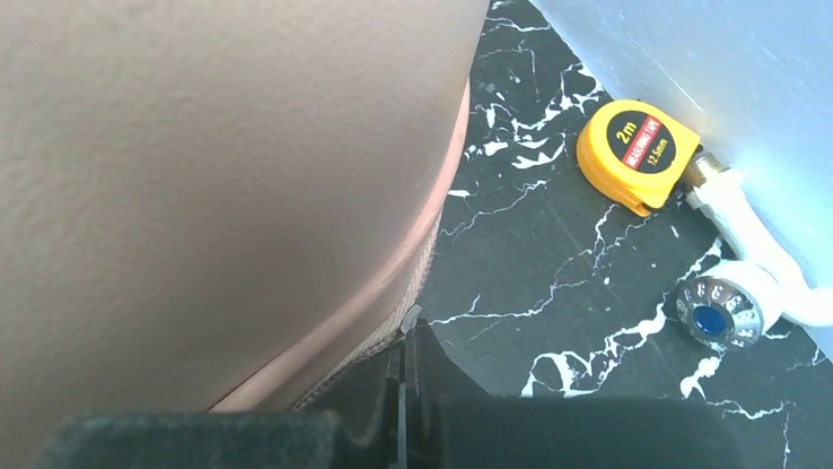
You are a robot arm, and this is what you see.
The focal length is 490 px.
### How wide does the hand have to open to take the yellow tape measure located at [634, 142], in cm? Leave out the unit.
5.6

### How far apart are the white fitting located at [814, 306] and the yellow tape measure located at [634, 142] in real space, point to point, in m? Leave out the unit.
0.122

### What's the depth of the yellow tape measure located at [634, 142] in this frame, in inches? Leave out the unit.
10.2

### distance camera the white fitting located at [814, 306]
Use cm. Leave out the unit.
24.5

